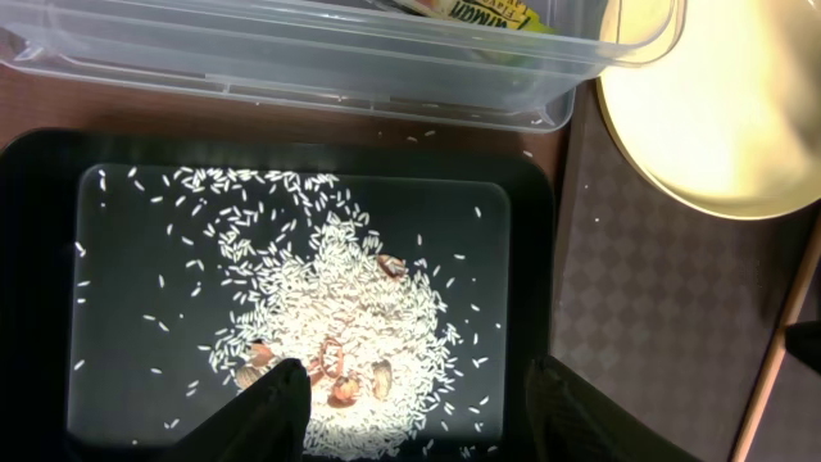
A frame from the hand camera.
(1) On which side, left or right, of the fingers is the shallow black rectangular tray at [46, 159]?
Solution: left
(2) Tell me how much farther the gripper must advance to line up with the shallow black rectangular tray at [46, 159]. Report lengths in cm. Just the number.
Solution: 12.9
